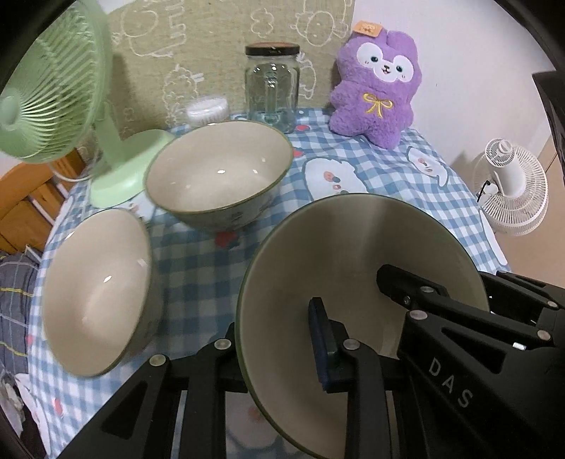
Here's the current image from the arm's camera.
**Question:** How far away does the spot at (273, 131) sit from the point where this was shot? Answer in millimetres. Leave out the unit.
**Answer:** 180

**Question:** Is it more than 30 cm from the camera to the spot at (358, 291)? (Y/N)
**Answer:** N.

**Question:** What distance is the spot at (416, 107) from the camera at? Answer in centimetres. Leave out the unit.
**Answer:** 34.4

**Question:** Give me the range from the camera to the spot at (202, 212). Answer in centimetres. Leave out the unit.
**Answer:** 12.8

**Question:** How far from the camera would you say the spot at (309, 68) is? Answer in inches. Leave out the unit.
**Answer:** 10.9

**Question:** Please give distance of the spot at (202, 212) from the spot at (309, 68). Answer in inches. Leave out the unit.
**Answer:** 13.1

